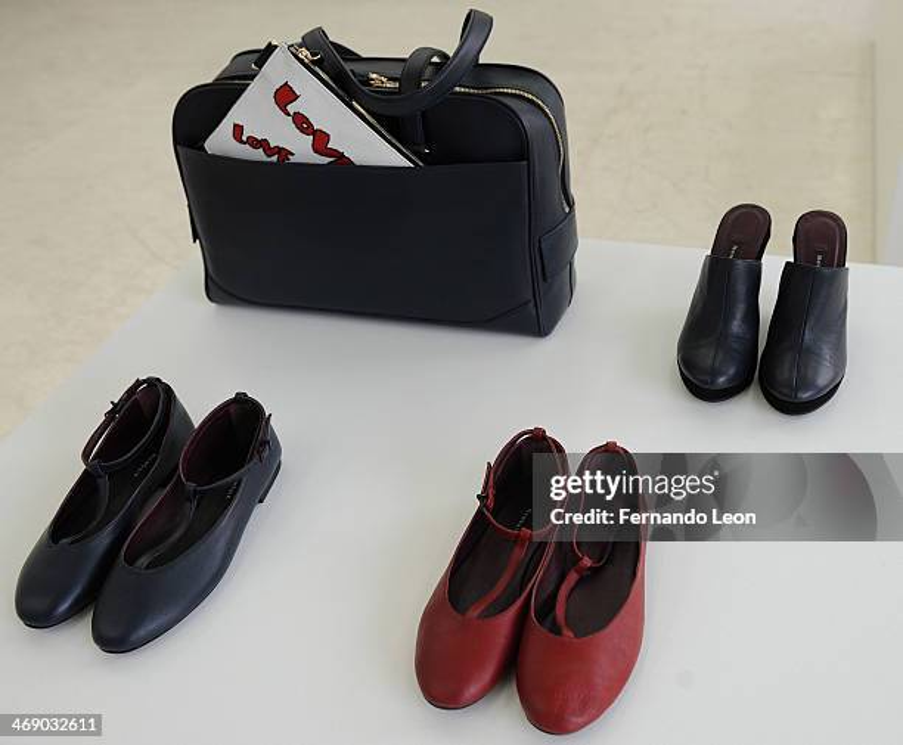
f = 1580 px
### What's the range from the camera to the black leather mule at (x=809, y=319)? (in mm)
I'd say 1435 millimetres.

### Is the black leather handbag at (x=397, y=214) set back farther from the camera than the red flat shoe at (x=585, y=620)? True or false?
true

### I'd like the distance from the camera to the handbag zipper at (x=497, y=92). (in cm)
The depth is 146.2 centimetres.

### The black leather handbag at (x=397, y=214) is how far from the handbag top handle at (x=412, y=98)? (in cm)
About 12.8 centimetres, straight-line.

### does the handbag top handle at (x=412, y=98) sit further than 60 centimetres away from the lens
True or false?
true

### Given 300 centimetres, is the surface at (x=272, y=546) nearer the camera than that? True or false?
true

